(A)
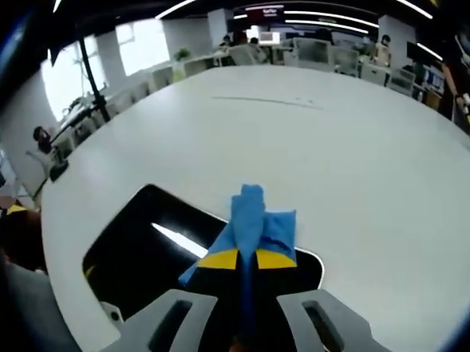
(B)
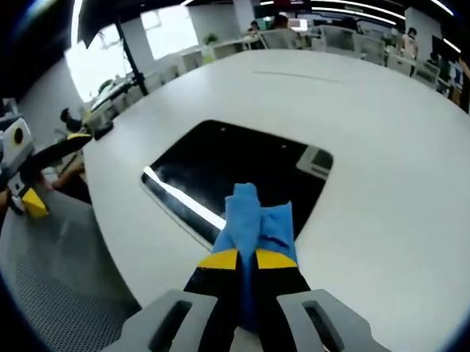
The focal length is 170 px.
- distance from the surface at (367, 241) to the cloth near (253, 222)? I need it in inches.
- 4.4 inches
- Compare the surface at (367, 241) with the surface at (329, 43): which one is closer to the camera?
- the surface at (367, 241)
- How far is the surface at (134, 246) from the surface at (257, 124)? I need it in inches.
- 9.8 inches
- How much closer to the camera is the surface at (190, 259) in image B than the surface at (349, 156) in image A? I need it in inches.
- 2.4 inches
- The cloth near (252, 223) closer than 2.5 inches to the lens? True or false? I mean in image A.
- false
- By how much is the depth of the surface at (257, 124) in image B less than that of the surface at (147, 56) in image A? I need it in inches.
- 120.2 inches
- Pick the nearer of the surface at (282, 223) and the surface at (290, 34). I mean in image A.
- the surface at (282, 223)
